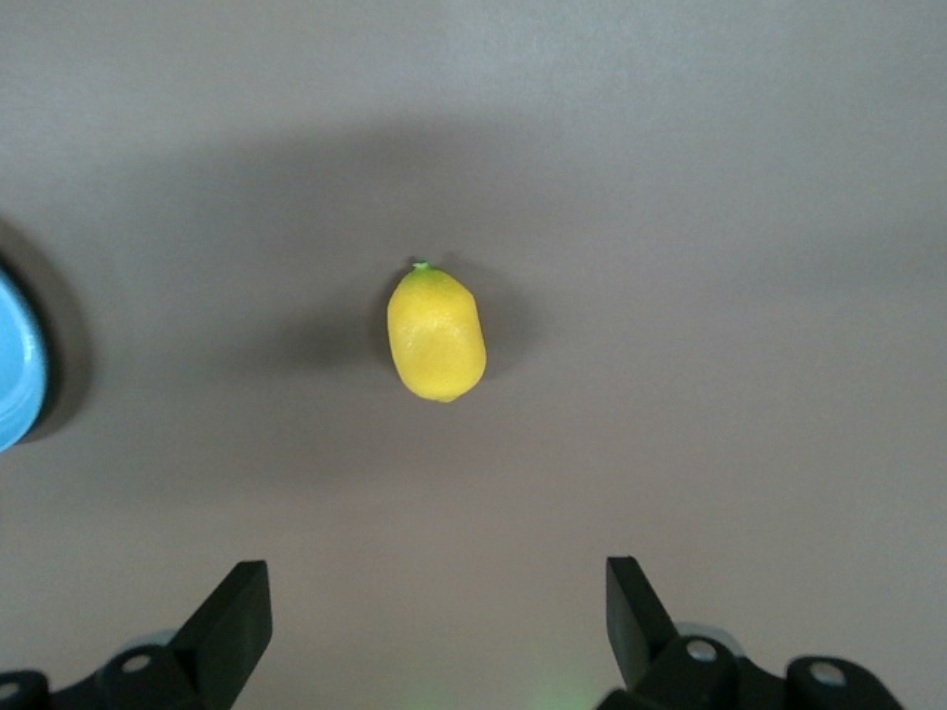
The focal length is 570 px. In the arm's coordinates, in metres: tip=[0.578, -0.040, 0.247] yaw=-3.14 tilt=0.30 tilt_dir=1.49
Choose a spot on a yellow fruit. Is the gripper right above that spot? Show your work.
Yellow fruit: at (438, 351)
Going straight down, the gripper lands at: (463, 321)
Offset right in the image ~ -0.016 m
Offset up in the image ~ -0.016 m
Image right, in the arm's axes = (cos(yaw), sin(yaw)) = (cos(-3.14), sin(-3.14)) = (-1.000, -0.002)
Image up, in the arm's axes = (-sin(yaw), cos(yaw)) = (0.002, -1.000)
Move = offset right * image right + offset up * image up = -0.016 * (-1.000, -0.002) + (-0.016) * (0.002, -1.000) = (0.016, 0.016) m
Goal = tip + move = (0.578, -0.040) + (0.016, 0.016) = (0.594, -0.024) m
Distance to move = sqrt(0.016**2 + 0.016**2) = 0.023 m
Lined up (within 0.02 m)? 0.023 >= 0.02, so no
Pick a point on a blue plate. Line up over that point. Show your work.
Blue plate: at (24, 361)
Going straight down, the gripper lands at: (463, 321)
Offset right in the image ~ -0.313 m
Offset up in the image ~ -0.042 m
Image right, in the arm's axes = (cos(yaw), sin(yaw)) = (cos(-3.14), sin(-3.14)) = (-1.000, -0.002)
Image up, in the arm's axes = (-sin(yaw), cos(yaw)) = (0.002, -1.000)
Move = offset right * image right + offset up * image up = -0.313 * (-1.000, -0.002) + (-0.042) * (0.002, -1.000) = (0.313, 0.043) m
Goal = tip + move = (0.578, -0.040) + (0.313, 0.043) = (0.891, 0.003) m
Distance to move = sqrt(0.313**2 + 0.043**2) = 0.316 m
Lined up already (within 0.02 m)? 0.316 >= 0.02, so no
